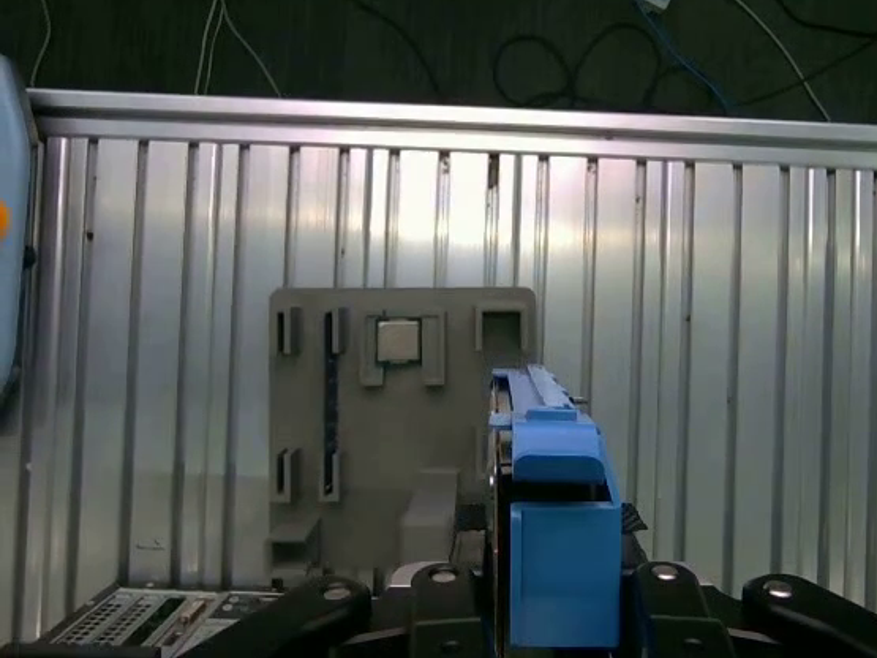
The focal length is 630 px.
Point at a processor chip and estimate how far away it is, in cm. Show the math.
Pixel: (395, 340)
Endpoints: (398, 318), (398, 363)
Size in pixels = 363 - 318 = 45 px
Actual size ≈ 3.4 cm
Distance from the camera = focal length · actual size / size in pixels = 630 · 3.4 / 45 = 47.6 cm
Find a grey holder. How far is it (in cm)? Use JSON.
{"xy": [316, 426], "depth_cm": 48.5}
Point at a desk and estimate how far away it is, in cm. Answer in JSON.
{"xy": [790, 378], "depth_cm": 51.1}
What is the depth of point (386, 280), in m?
0.501
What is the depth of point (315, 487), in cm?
48.4
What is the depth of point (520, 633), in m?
0.112
